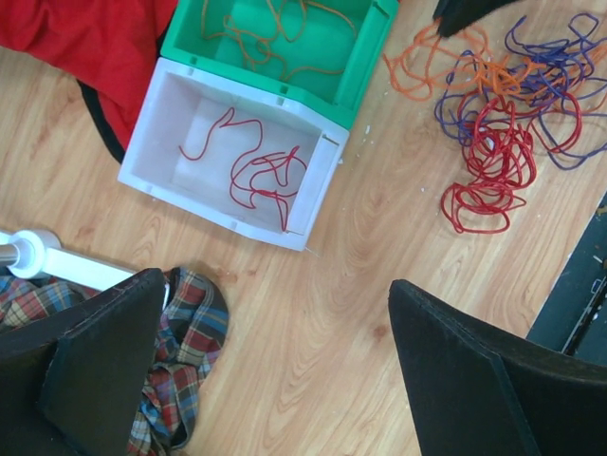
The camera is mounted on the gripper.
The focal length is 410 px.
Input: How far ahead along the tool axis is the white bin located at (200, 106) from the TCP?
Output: 11.9 in
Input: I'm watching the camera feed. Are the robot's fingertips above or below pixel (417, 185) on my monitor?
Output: below
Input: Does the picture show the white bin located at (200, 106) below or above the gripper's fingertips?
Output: above
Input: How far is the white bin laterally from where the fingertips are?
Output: 3.4 in left
